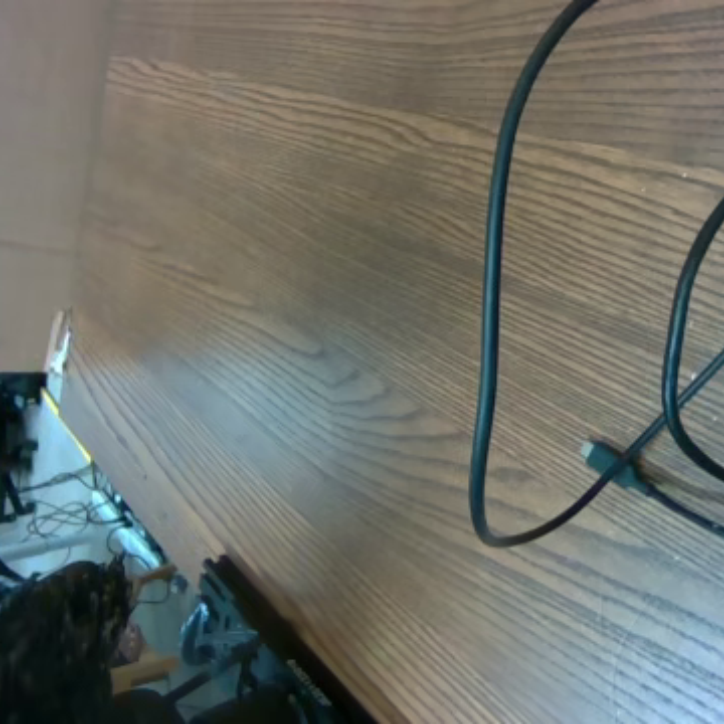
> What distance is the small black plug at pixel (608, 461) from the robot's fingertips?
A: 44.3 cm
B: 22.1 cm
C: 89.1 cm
B
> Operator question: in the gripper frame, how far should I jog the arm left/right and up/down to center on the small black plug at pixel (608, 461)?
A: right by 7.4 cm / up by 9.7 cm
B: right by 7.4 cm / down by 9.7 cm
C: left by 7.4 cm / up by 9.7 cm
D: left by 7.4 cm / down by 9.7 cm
B
